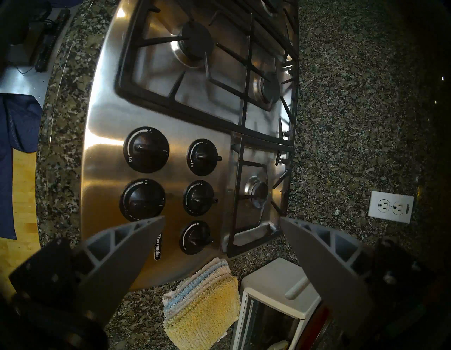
one of the knobs width (real): 6.7 cm
distance from camera to the knobs: 30.8 cm
